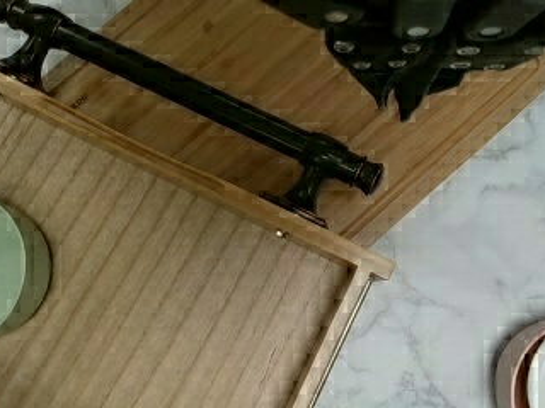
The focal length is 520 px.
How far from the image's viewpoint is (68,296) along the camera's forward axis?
1.383 ft

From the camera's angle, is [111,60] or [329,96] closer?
[111,60]

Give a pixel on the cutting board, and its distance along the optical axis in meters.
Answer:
[452, 128], 0.433 meters

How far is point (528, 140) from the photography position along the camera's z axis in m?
0.441

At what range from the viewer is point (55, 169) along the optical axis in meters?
0.437

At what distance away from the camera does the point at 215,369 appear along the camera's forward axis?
1.328 feet

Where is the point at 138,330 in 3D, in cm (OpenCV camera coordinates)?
(-10.3, 9.8, 41.3)

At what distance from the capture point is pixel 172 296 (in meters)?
0.416

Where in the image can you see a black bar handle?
(206, 109)

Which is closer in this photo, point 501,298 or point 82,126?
point 82,126

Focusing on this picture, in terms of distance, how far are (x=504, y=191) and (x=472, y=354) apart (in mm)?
138

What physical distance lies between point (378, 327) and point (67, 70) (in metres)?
0.344

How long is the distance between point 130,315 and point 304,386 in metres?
0.157

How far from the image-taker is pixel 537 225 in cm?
43.3

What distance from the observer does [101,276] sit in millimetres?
422

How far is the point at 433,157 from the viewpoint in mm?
431

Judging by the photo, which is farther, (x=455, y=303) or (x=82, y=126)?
(x=455, y=303)

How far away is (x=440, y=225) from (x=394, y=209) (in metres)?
0.045

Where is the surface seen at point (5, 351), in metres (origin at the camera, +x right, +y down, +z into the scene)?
(-0.206, 0.114, 0.419)
